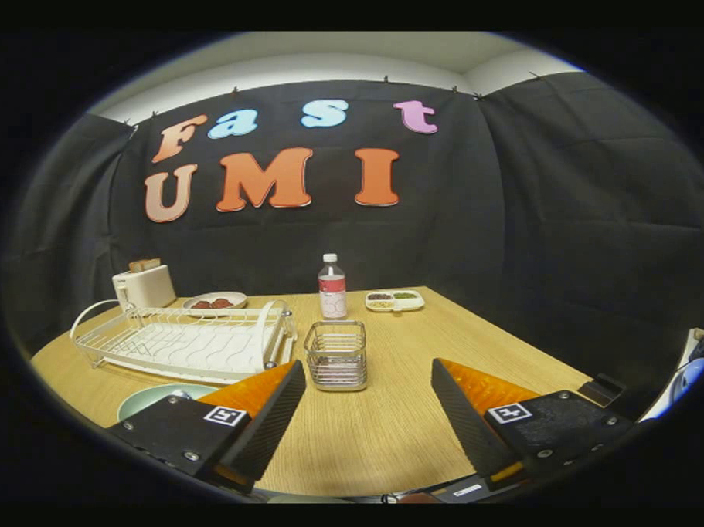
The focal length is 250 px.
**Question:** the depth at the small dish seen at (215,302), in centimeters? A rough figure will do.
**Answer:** 66cm.

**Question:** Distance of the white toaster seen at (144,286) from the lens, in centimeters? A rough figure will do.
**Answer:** 53cm.

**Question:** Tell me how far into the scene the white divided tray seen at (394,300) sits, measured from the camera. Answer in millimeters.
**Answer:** 661mm.

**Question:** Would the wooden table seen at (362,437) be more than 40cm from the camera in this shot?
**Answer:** Nope.

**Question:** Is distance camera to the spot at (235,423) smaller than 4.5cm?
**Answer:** Nope.

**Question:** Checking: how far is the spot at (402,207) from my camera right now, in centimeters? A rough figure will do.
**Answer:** 86cm.

